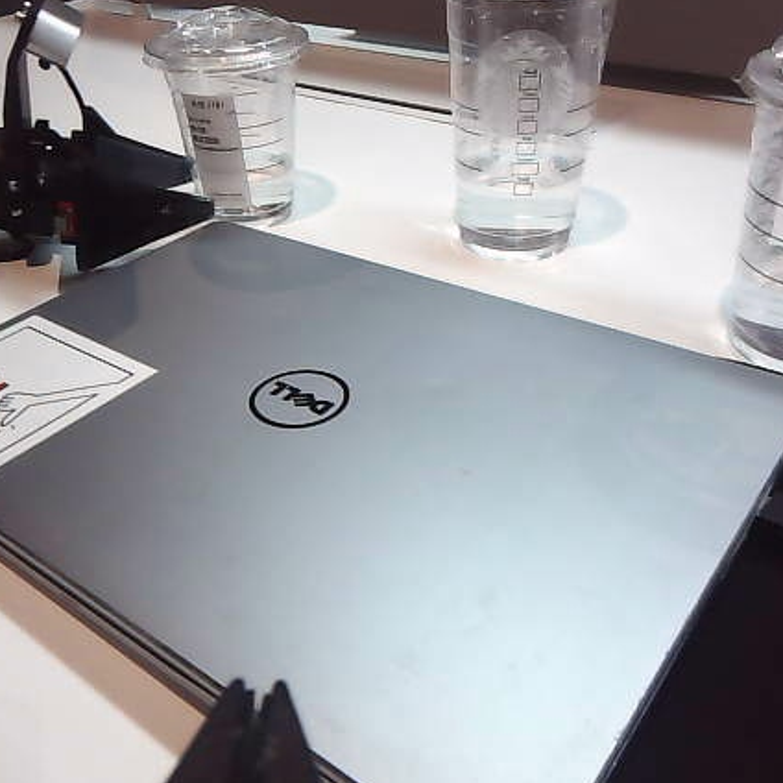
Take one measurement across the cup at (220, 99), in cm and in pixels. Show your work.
True size ~ 11.7 cm
Edges: (211, 199), (230, 6)
Size in the image = sqrt((230 - 211)**2 + (199 - 6)**2) = 194 px
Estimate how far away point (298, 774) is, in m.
0.08
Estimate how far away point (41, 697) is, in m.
0.25
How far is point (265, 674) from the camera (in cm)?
22.8
